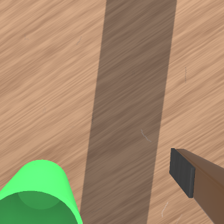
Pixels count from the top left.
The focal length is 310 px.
Aiming the end effector at the cup located at 34,201 requires, in the camera image, a move down.
The left/right gap between the gripper fingers and the cup located at 34,201 measures 4 centimetres to the left.
The approach depth from the fingertips to the cup located at 34,201 is about 12 centimetres.
